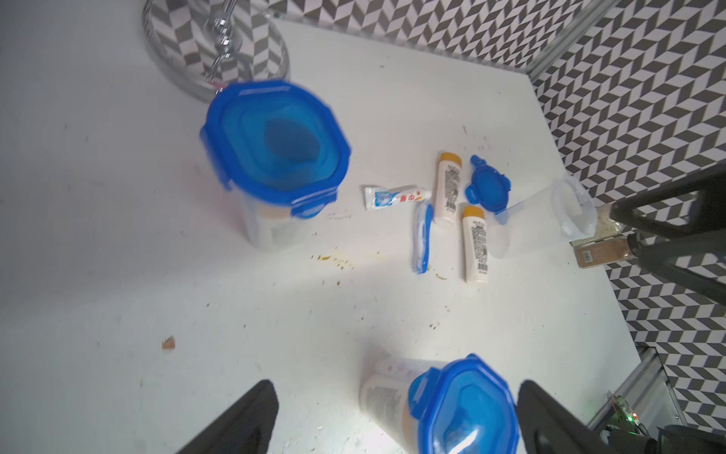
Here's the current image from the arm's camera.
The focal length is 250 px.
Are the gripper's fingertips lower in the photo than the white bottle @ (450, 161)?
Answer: yep
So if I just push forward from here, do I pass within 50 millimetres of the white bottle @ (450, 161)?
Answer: nope
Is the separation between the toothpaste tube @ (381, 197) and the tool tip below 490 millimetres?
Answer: yep
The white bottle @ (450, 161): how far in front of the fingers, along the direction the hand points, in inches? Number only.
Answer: 14.3
